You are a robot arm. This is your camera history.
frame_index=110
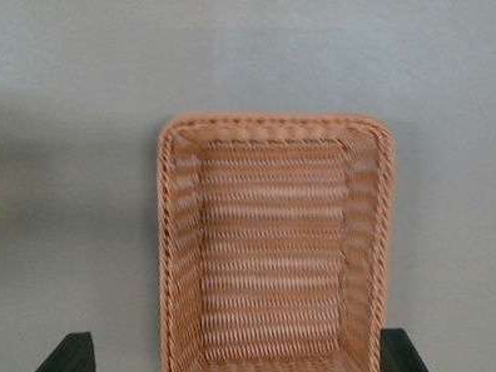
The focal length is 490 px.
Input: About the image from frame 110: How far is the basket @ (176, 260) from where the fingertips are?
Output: About 37.8 centimeters from the basket @ (176, 260).
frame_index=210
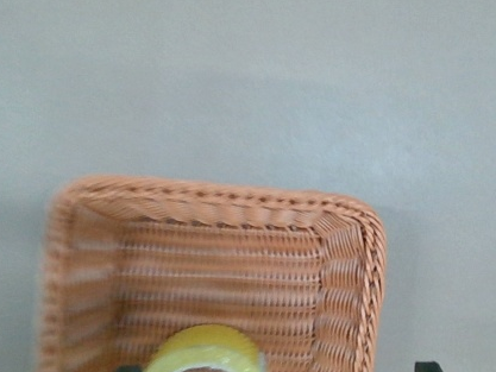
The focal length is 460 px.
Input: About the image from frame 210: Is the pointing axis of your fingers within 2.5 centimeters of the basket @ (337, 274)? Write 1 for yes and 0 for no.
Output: 0
